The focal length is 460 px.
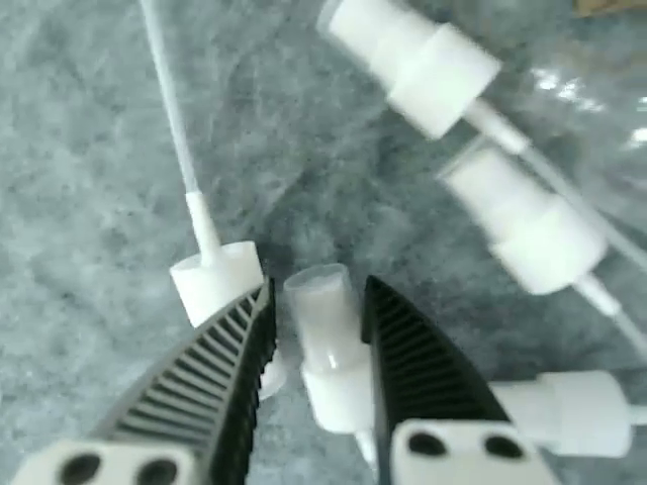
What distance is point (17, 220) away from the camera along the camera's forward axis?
132mm

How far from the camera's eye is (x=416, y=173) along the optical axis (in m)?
0.12

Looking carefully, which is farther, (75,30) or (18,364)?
(18,364)

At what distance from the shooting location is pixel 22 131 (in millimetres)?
126

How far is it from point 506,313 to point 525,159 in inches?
1.75

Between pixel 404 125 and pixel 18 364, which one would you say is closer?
pixel 404 125

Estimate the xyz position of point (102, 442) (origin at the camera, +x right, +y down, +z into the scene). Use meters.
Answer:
(-0.036, 0.032, 0.075)

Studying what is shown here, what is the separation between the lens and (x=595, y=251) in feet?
0.37

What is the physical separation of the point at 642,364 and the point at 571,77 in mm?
85

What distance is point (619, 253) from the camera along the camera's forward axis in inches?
4.94

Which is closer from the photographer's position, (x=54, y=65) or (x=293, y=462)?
(x=54, y=65)

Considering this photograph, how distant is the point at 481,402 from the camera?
0.09m

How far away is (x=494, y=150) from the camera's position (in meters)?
0.11

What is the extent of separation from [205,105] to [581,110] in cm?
9.8

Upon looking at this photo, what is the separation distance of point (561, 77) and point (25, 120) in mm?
143

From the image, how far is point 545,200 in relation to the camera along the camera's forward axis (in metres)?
0.11

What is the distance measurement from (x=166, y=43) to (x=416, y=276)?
0.09m

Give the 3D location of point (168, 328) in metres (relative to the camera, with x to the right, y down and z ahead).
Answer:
(-0.046, 0.025, 0.138)

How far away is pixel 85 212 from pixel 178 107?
0.04 meters

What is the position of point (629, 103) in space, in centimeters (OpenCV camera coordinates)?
(7.9, -3.7, 11.7)

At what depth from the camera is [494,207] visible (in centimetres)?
11.2
